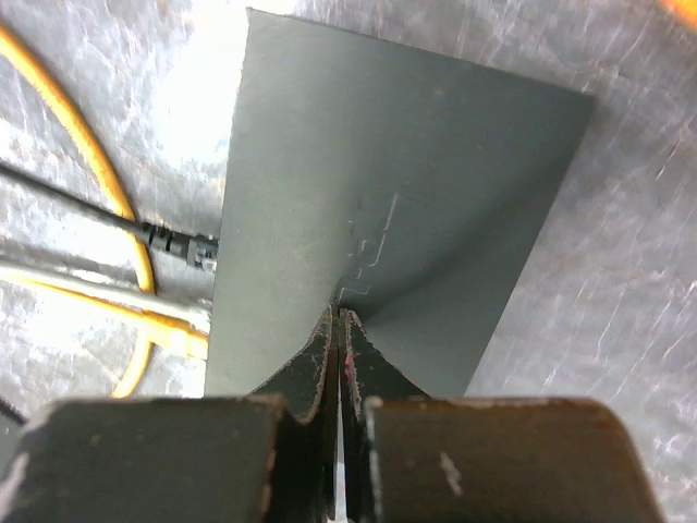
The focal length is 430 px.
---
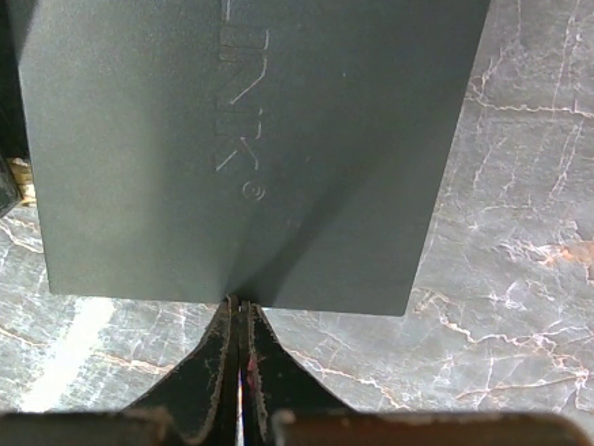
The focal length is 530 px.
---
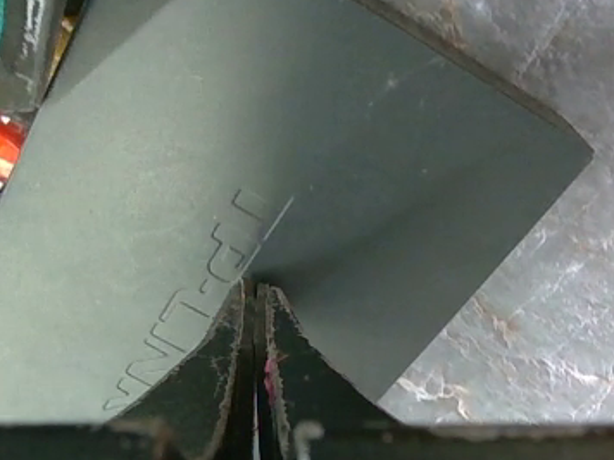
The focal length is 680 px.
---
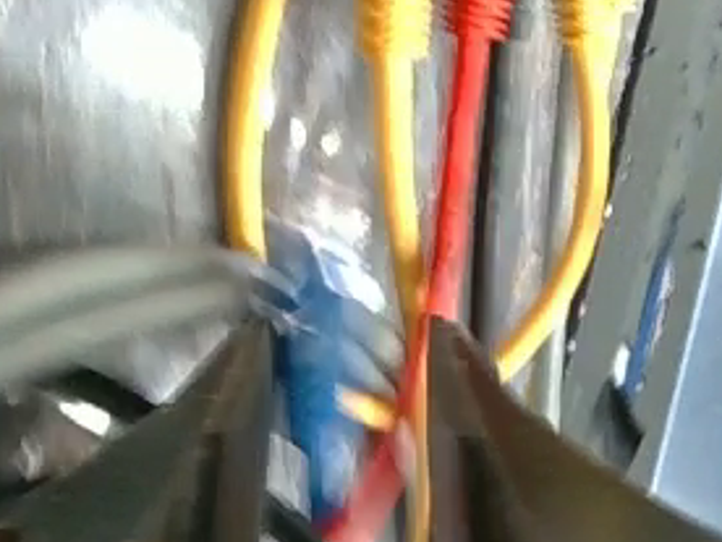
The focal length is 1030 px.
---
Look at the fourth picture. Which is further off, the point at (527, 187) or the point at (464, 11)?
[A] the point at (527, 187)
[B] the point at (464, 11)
A
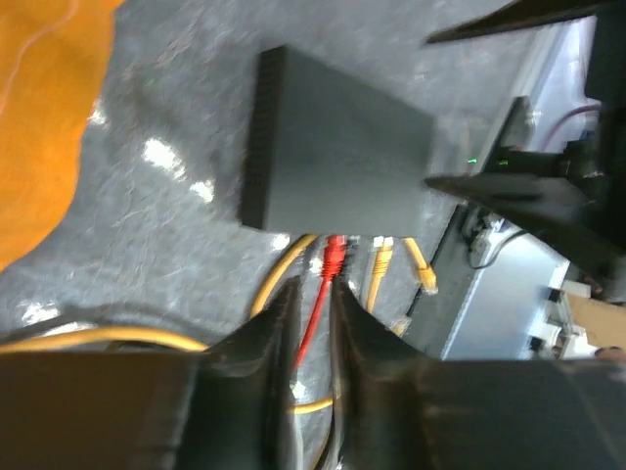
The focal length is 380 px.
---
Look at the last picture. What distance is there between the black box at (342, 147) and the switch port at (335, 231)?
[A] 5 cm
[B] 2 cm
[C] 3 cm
A
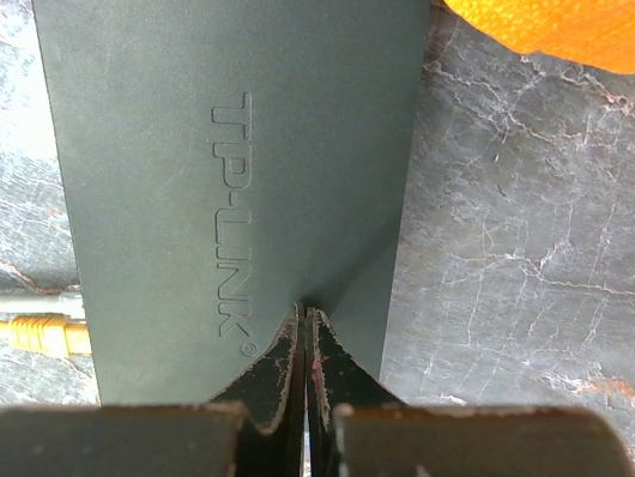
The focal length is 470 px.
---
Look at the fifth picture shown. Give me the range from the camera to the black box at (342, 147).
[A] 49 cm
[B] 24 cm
B
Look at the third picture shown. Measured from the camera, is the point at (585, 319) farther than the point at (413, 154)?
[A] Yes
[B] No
A
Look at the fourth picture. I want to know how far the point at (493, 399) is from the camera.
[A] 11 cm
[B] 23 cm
A
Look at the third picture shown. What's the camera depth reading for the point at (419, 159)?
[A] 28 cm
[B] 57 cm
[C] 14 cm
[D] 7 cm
C
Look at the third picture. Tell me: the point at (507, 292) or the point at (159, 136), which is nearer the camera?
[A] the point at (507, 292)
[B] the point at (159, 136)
B
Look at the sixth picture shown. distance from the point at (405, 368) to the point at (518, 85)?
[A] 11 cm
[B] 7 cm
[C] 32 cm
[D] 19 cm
A
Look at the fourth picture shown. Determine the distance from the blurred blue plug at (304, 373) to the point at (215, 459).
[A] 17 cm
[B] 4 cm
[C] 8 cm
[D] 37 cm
C
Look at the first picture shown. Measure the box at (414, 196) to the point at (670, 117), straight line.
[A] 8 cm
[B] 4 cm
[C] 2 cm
A
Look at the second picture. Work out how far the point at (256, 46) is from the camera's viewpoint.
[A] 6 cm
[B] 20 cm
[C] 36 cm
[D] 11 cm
D
